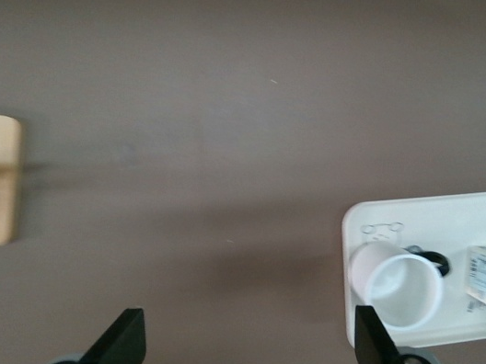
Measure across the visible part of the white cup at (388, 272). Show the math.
Physical size ≈ 12.0 cm
Endpoints: (364, 245), (429, 318)
Size in the image = √((429 − 364)² + (318 − 245)²) = 98 px
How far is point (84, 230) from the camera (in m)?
0.46
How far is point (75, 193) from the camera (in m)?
0.45
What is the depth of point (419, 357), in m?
0.11
